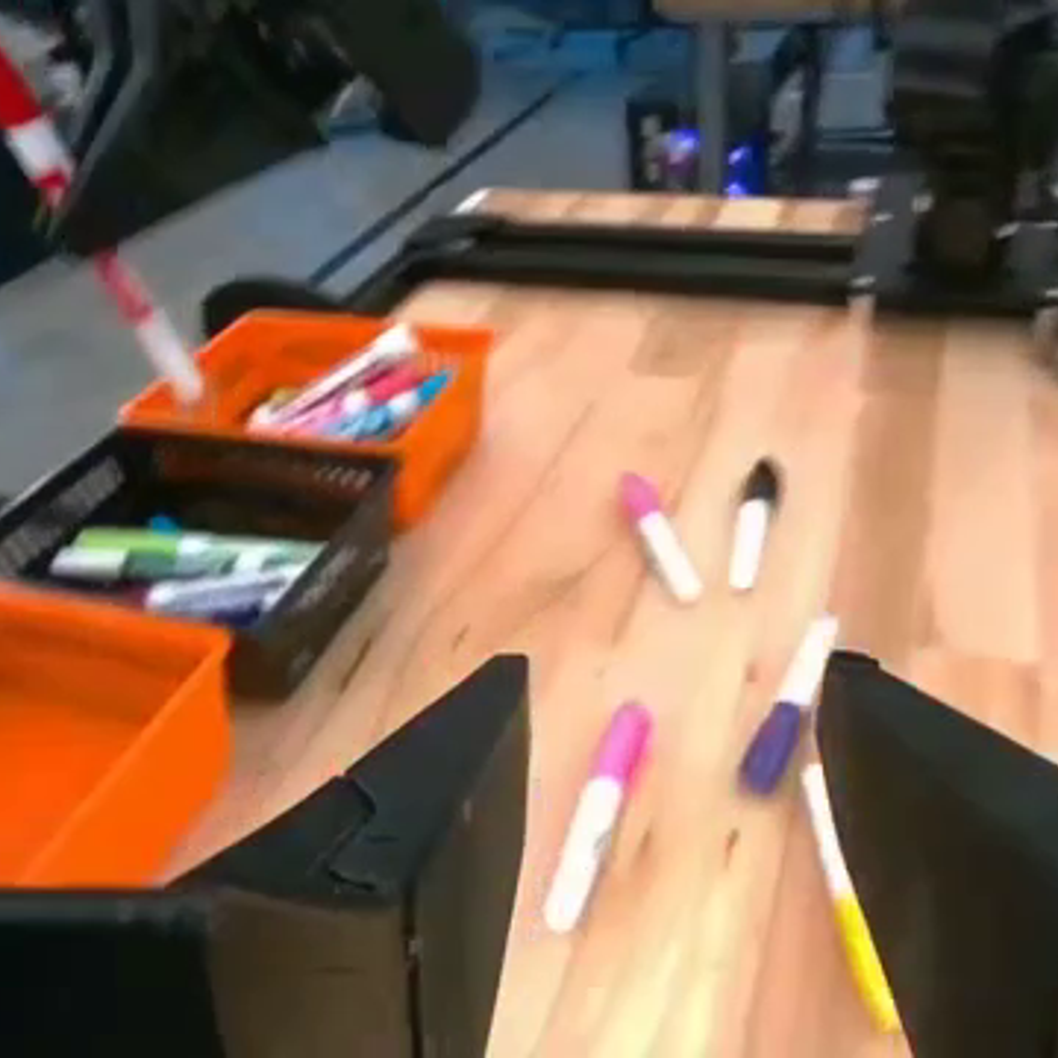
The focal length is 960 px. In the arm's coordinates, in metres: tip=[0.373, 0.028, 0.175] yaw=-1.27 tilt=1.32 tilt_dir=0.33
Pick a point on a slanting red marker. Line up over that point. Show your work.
Slanting red marker: at (33, 133)
Spot straight below the gripper: below the picture
Error right in the picture: about -0.162 m
Error up in the picture: about 0.198 m
Picture right, in the arm's axes = (cos(yaw), sin(yaw)) = (cos(-1.27), sin(-1.27)) = (0.296, -0.955)
Picture up, in the arm's axes = (-sin(yaw), cos(yaw)) = (0.955, 0.296)
Move = error right * picture right + error up * picture up = -0.162 * (0.296, -0.955) + 0.198 * (0.955, 0.296) = (0.141, 0.213) m
Target = tip + move = (0.373, 0.028) + (0.141, 0.213) = (0.514, 0.241) m
Distance to move = sqrt(0.141^2 + 0.213^2) = 0.255 m
Lined up before the move (within 0.02 m)? 0.255 >= 0.02, so no
